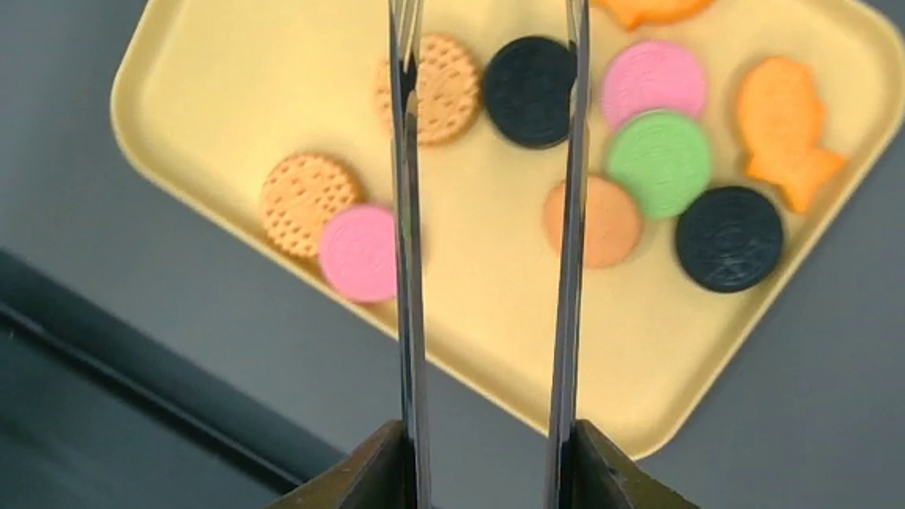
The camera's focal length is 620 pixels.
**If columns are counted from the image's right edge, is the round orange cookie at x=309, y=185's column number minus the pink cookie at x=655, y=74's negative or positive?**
positive

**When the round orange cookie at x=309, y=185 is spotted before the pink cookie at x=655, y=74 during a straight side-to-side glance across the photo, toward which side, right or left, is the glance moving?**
right

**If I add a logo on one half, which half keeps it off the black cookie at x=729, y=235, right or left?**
left

